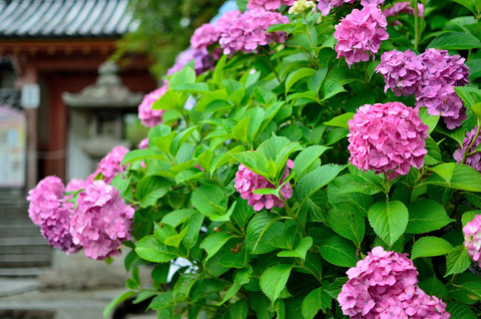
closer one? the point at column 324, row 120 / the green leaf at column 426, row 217 The green leaf at column 426, row 217.
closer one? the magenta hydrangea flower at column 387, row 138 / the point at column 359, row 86 The magenta hydrangea flower at column 387, row 138.
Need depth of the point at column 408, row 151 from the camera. 148.9cm.
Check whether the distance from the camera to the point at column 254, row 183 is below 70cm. Nope.
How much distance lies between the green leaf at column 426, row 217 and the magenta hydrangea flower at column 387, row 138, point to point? 21.9cm.
